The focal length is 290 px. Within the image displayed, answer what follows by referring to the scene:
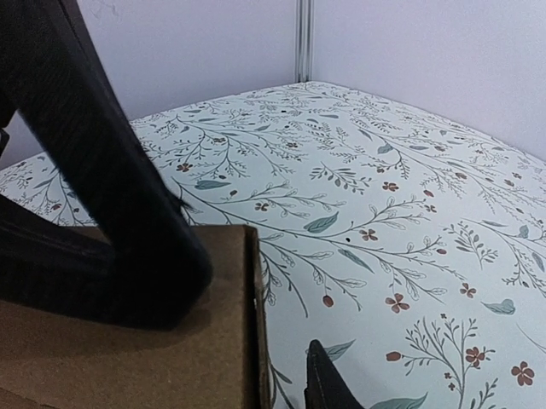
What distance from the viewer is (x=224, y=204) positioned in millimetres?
239

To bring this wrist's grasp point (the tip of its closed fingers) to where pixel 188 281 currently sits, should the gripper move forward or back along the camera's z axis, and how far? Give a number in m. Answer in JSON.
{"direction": "back", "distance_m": 0.043}

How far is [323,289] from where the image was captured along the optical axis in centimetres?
16.7

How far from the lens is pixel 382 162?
305mm

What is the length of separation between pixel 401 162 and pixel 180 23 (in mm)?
458

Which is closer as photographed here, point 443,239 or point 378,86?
point 443,239

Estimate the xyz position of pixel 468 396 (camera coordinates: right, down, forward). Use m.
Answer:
(0.098, 0.097, 0.100)

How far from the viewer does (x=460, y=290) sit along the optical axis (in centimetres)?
15.7

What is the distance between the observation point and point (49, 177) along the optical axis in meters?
0.286

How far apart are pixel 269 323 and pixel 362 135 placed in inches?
11.61

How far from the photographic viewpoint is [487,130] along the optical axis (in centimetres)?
41.4

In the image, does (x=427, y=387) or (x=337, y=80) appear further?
(x=337, y=80)

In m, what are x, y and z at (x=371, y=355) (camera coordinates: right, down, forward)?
(0.050, 0.078, 0.128)

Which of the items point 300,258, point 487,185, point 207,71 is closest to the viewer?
point 300,258

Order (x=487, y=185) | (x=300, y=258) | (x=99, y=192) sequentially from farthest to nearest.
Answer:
(x=487, y=185)
(x=300, y=258)
(x=99, y=192)

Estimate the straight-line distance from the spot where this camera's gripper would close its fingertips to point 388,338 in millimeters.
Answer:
76

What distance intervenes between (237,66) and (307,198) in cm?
45.9

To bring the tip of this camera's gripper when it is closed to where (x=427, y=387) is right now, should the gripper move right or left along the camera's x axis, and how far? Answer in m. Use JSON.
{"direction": "right", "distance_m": 0.074}

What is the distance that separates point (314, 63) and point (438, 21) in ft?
1.106

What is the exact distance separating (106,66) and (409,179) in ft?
1.617

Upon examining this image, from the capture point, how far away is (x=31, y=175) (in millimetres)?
292

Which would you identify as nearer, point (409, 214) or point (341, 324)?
point (341, 324)

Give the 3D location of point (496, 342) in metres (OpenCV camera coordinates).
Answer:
(0.130, 0.082, 0.122)

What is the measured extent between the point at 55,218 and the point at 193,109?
31.5 centimetres

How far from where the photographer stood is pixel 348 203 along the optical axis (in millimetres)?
240

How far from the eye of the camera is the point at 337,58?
0.616 metres

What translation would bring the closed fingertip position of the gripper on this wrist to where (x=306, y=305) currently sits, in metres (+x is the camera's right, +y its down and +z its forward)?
(0.017, 0.005, 0.064)
